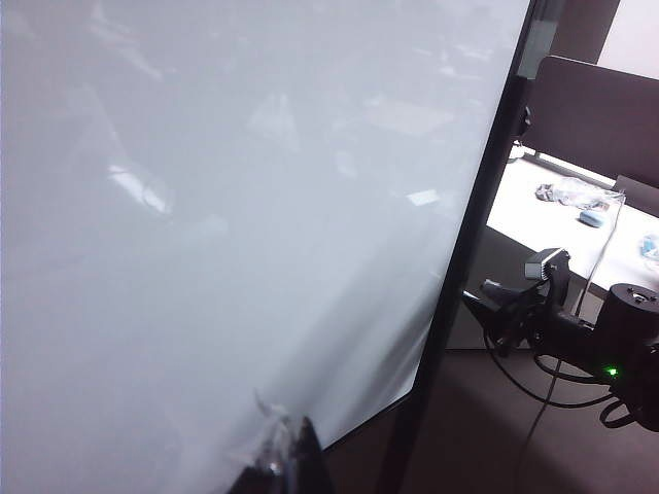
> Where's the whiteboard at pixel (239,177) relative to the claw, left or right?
left
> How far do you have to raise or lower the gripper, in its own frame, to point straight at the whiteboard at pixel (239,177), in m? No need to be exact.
down: 0.04 meters
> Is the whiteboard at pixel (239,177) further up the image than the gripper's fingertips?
yes
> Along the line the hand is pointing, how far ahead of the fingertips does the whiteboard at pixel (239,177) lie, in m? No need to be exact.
0.26 meters
